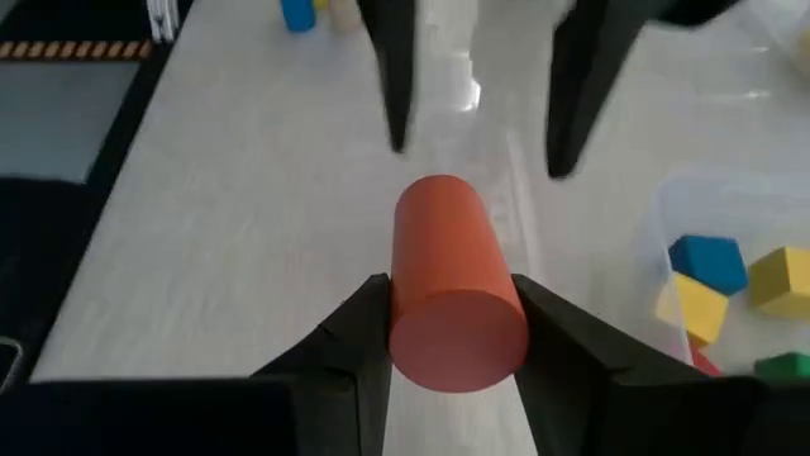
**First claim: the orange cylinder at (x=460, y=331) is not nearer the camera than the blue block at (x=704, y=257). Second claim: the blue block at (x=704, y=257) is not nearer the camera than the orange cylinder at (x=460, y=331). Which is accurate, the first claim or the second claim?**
The second claim.

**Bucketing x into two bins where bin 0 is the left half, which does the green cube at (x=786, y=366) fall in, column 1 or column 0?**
Column 1.

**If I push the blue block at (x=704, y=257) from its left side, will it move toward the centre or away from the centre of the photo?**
Away from the centre.

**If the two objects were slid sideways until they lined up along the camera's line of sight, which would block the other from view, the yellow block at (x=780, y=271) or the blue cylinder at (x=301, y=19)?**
The yellow block.

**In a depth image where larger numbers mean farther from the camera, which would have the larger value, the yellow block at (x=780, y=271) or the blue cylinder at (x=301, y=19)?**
The blue cylinder.

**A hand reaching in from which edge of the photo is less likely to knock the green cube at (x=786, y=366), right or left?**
Left.

